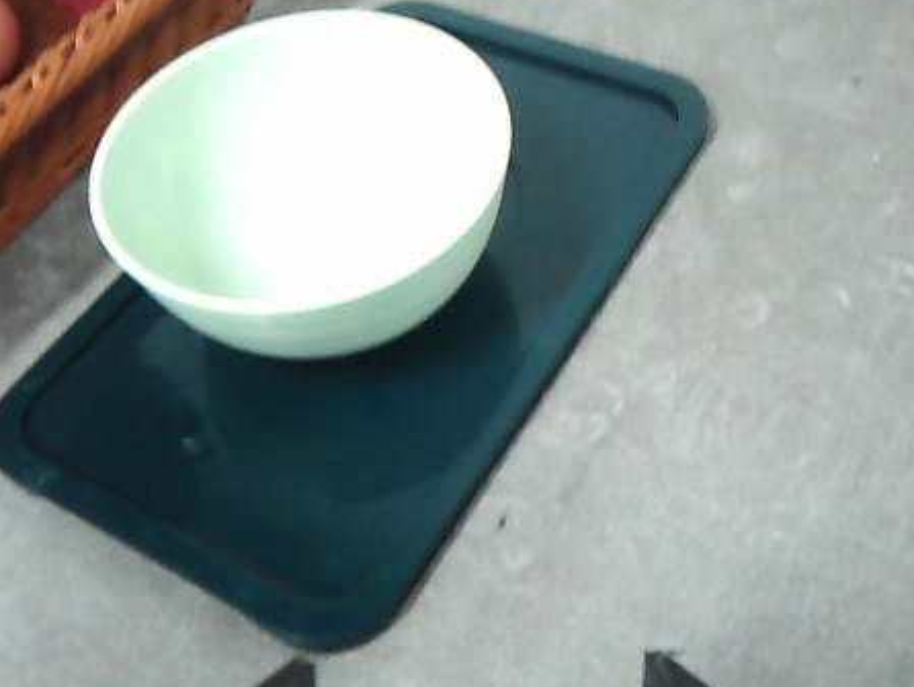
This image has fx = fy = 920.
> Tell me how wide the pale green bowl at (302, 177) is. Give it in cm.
Around 12.8 cm across.
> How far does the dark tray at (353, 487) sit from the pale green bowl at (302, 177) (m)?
It's about 0.128 m.
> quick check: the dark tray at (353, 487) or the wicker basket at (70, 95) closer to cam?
The dark tray is closer.
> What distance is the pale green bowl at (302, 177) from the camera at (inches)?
Looks like 13.7 in.
